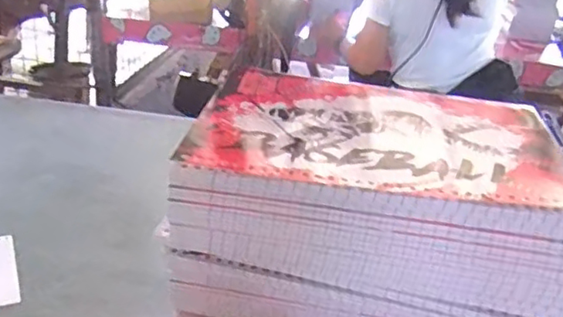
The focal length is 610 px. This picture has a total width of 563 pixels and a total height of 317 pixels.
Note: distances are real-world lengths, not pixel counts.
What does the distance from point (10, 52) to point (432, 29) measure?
5.538ft

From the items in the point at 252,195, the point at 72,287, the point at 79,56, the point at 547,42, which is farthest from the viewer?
the point at 79,56

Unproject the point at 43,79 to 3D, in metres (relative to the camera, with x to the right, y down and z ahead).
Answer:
(-0.981, -0.326, 2.539)

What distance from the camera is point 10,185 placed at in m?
0.985

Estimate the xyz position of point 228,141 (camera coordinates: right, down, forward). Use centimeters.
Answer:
(-2.7, -0.9, 31.4)

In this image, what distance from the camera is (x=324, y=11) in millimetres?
2304

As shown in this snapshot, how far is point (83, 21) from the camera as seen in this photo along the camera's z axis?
254.6 cm

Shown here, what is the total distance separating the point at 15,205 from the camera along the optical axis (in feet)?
3.017

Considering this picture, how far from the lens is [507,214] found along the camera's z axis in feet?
0.903

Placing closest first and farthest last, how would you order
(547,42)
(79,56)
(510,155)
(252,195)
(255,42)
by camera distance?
1. (252,195)
2. (510,155)
3. (255,42)
4. (547,42)
5. (79,56)

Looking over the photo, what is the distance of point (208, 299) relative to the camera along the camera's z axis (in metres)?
0.354

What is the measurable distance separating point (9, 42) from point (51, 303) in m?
1.991

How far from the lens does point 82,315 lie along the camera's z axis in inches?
27.71

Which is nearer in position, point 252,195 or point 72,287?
point 252,195

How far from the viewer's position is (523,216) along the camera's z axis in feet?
0.901

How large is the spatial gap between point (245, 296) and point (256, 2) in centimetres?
183.0

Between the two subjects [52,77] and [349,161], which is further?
[52,77]

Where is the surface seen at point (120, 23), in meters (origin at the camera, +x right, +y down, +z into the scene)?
(-0.601, -0.501, 2.298)

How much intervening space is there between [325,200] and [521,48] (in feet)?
7.538

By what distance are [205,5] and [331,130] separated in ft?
6.516

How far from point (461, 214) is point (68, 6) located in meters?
2.460

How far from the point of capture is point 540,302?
0.930 ft

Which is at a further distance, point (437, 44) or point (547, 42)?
point (547, 42)
